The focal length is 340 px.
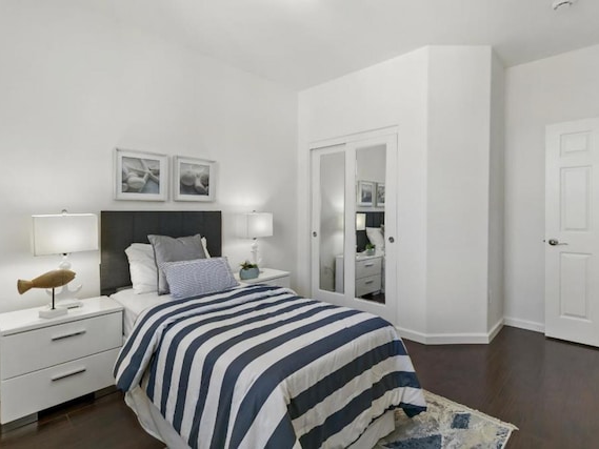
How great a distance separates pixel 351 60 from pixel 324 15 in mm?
868

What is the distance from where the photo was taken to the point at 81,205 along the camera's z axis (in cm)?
258

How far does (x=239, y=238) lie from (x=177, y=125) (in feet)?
4.27

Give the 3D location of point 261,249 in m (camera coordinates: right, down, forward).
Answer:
(-0.45, 0.30, 3.97)

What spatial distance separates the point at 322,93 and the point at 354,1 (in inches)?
62.7

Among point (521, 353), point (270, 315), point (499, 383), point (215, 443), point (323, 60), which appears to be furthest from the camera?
point (323, 60)

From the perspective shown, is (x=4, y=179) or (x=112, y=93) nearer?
(x=4, y=179)

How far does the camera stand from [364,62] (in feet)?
11.7

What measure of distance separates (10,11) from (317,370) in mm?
3037

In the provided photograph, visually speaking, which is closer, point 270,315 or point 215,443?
point 215,443

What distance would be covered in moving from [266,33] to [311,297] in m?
3.02

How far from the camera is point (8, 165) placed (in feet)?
7.48

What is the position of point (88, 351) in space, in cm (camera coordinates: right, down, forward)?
(-137, 83, 219)

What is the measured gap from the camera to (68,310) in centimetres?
223

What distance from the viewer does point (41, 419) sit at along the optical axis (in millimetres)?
2041

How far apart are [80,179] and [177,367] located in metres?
1.78

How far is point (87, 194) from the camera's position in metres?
2.62

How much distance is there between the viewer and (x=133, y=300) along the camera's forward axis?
241 cm

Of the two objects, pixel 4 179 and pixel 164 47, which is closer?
pixel 4 179

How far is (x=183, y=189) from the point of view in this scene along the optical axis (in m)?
3.19

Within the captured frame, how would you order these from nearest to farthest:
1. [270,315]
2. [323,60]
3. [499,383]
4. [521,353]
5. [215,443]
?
[215,443] → [270,315] → [499,383] → [521,353] → [323,60]

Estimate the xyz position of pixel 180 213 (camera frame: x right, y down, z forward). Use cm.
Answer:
(-111, -10, 315)

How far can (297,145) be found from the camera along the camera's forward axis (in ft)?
14.4
